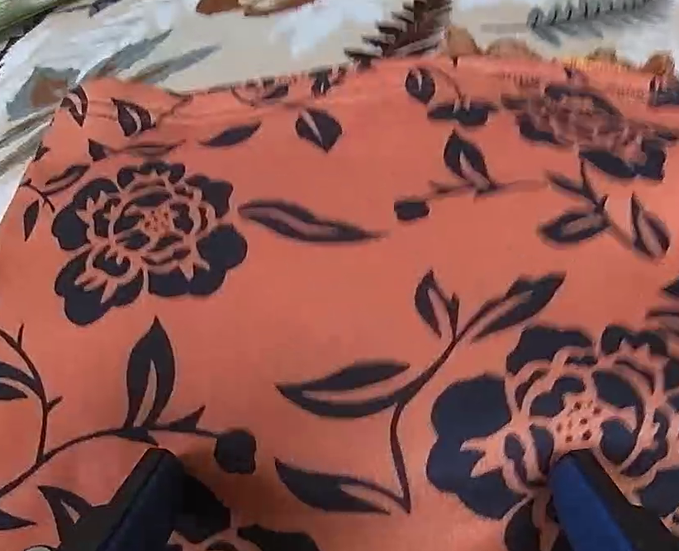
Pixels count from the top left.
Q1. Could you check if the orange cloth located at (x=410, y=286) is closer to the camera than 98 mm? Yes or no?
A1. no

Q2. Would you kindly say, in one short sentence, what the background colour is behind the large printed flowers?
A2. The background behind the large printed flowers is orange.

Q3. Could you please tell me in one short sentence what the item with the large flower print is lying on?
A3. It is lying on a pale fabric printed with leaves.

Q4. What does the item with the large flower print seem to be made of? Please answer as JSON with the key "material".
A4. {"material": "fabric"}

